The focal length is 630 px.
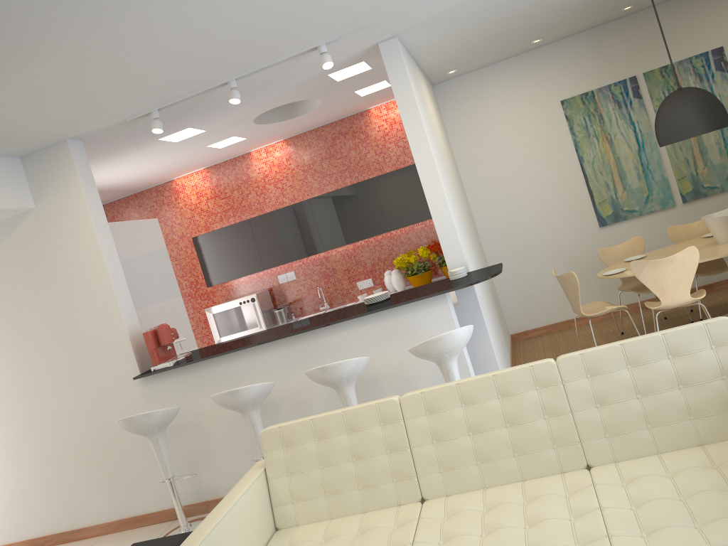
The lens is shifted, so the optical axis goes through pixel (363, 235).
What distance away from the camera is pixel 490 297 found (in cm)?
635

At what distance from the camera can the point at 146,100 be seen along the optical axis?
15.5ft

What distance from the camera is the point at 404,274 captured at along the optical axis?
728 centimetres

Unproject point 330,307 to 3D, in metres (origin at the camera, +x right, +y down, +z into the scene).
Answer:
(-0.43, 0.90, 7.93)

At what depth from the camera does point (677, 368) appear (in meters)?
2.80

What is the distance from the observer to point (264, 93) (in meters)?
5.54

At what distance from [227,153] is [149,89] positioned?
128 inches

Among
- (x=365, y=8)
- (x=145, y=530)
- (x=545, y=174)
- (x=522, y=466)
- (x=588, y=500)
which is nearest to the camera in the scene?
(x=588, y=500)

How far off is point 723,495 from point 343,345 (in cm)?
277

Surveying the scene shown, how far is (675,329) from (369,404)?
1484 millimetres

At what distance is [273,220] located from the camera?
7646 mm

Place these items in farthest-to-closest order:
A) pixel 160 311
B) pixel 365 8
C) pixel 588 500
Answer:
pixel 160 311 → pixel 365 8 → pixel 588 500

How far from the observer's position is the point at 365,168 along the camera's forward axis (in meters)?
7.70

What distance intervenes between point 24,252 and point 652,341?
188 inches

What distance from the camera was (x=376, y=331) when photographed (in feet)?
15.1

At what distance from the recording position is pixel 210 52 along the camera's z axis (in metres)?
4.14

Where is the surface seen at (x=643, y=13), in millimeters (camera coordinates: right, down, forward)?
(3061, -2429, 6887)

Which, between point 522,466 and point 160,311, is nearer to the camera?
point 522,466

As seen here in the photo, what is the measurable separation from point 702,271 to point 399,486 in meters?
4.39

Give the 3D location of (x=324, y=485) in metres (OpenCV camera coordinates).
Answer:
(-0.20, 1.26, 3.17)

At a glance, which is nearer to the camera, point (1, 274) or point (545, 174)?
point (1, 274)

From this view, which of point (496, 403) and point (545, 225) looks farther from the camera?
point (545, 225)

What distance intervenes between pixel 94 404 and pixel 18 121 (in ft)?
7.71
